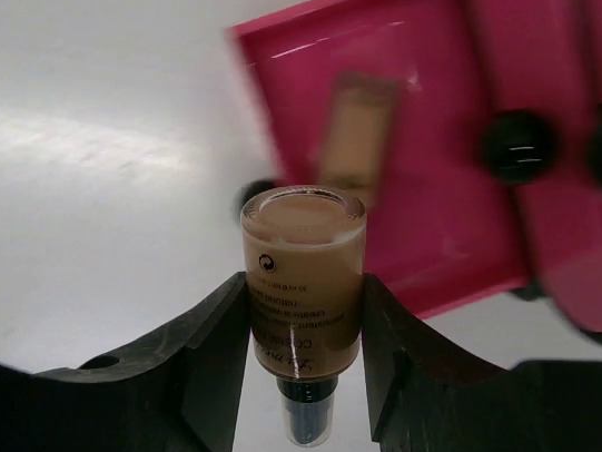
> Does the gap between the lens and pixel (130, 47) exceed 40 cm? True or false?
false
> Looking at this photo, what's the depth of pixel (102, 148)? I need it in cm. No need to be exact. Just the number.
24
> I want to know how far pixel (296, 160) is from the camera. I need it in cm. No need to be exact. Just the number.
25
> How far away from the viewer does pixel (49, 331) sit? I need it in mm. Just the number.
250
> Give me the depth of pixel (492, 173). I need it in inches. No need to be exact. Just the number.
7
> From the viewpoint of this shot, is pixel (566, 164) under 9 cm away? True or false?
false
